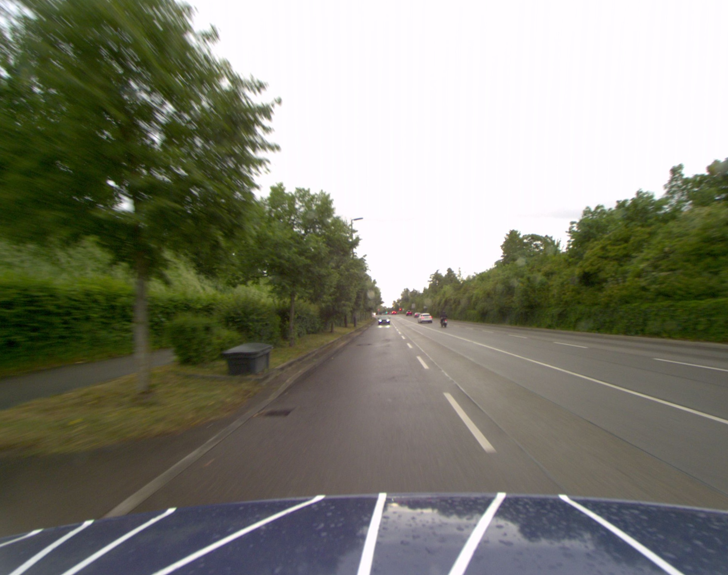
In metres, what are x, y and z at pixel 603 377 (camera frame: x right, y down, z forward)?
(5.79, 2.17, 8.01)

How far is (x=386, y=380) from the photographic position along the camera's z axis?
874 centimetres

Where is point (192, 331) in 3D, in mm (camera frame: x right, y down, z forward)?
(-3903, 1034, 8225)

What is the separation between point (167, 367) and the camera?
876 cm

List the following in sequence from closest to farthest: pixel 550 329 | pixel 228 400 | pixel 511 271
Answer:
pixel 228 400 < pixel 550 329 < pixel 511 271

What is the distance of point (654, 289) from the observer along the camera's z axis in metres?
14.9

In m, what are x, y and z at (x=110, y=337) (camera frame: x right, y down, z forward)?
(-7.04, 1.43, 10.16)

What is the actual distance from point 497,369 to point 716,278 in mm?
10570

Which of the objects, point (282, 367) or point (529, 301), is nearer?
point (282, 367)

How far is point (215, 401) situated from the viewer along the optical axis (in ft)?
20.7

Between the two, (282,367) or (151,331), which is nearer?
(282,367)

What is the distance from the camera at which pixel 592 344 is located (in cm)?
1497

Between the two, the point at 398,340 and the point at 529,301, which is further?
the point at 529,301

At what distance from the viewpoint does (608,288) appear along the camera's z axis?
59.9 feet

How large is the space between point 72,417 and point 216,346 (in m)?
4.19

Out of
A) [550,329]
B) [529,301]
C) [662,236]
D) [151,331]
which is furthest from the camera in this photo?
[529,301]

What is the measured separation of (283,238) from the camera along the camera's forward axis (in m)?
11.3

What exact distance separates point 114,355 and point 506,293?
31379 millimetres

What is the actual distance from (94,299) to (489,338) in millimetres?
18428

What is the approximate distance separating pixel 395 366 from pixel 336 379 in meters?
2.53

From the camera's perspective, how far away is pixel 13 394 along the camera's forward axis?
244 inches

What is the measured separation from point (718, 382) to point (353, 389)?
785 centimetres

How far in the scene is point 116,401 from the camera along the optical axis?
5918 mm
